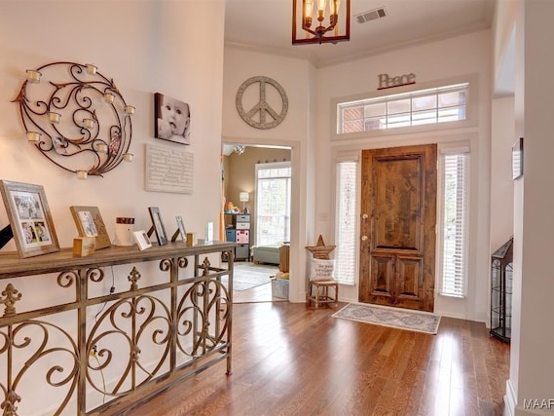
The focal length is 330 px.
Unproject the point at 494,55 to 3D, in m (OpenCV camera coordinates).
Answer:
(2.47, -1.74, 3.76)

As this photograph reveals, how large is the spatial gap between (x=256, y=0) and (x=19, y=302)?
352 cm

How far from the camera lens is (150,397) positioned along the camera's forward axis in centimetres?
204

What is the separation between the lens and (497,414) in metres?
2.09

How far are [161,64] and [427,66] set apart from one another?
346 cm

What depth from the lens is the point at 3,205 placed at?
1671 millimetres

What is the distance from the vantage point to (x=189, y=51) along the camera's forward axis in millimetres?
2725

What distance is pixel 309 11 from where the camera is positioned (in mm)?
2105

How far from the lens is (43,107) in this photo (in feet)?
5.99

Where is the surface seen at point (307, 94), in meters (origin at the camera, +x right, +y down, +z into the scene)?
(0.43, -1.62, 4.72)

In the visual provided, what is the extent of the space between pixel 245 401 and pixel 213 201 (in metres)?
1.61

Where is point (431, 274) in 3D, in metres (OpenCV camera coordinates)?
(1.98, 0.85, 4.21)

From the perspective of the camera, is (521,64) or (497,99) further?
(497,99)

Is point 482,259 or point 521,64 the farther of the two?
point 482,259

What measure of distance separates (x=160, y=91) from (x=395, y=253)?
3.47m

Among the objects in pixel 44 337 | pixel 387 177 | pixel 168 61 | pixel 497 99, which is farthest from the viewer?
pixel 387 177

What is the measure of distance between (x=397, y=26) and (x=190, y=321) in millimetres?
4091

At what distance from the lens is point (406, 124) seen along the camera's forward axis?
4.45 meters

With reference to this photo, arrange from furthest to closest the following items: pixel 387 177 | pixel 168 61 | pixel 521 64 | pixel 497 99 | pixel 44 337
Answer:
pixel 387 177
pixel 497 99
pixel 168 61
pixel 521 64
pixel 44 337

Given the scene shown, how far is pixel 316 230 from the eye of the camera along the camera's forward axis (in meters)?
4.93

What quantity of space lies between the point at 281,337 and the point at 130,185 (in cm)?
210

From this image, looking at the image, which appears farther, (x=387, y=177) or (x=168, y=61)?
(x=387, y=177)

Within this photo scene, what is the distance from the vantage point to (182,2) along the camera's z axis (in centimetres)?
265
